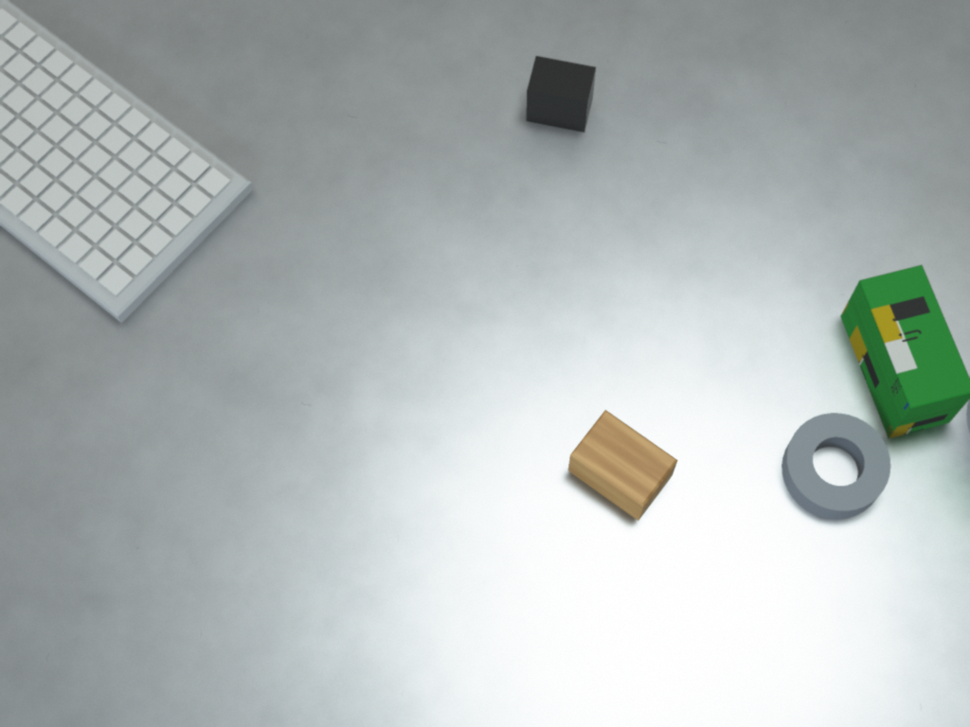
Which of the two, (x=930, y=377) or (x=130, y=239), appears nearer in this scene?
(x=930, y=377)

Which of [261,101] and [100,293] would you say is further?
[261,101]

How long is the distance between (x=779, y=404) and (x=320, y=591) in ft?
1.040

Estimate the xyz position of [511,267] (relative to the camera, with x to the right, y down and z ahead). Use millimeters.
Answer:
(18, -65, 977)

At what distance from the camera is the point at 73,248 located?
96.8 cm

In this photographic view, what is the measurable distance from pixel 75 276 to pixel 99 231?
35 mm

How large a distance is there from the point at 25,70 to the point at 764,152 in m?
0.524

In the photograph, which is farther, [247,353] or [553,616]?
[247,353]

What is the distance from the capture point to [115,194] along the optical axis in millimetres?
983

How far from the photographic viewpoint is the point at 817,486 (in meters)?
0.897

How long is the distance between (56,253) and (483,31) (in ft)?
1.118

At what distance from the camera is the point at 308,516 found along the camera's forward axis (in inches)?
35.97

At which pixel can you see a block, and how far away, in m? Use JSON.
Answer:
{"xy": [560, 94], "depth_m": 0.981}

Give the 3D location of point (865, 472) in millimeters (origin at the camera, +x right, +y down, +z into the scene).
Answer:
(237, 68, 900)

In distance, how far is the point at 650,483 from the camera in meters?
0.883

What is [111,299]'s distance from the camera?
0.957 m

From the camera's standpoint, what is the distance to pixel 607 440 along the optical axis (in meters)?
0.894

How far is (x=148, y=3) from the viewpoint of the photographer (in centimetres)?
106.2
